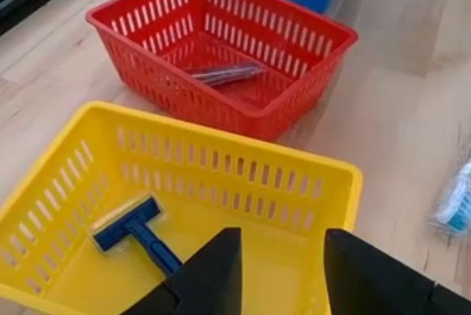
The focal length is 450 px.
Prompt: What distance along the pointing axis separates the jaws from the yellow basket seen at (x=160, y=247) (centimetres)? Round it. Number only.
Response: 11

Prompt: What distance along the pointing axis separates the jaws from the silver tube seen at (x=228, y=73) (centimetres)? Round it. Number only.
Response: 25

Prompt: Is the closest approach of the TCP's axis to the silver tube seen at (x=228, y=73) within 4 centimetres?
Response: Yes.

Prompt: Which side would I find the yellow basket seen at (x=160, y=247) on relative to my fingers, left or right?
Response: left

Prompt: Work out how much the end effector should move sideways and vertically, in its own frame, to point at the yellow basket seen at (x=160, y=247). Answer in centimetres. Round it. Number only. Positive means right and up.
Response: -5, -6

